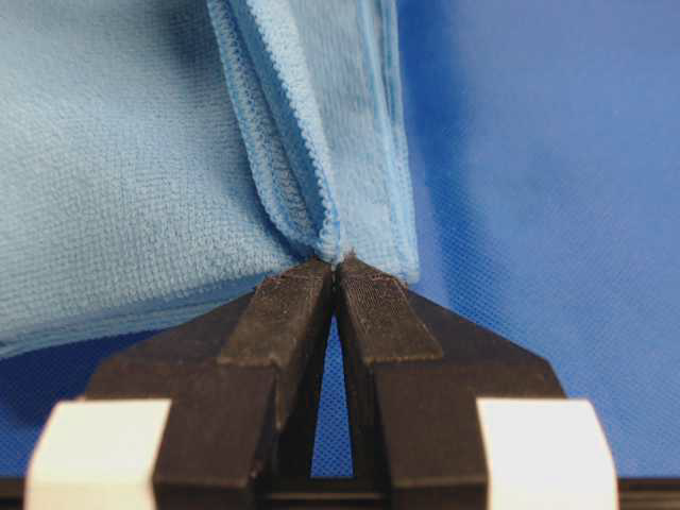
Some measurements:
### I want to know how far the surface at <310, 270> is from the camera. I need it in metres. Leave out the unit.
0.133

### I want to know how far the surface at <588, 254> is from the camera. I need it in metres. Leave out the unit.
0.175

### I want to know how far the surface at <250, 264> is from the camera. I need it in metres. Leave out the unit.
0.154

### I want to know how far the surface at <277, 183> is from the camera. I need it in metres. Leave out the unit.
0.156

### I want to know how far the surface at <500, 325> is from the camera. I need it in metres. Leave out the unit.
0.174

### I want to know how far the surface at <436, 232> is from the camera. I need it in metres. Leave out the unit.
0.177

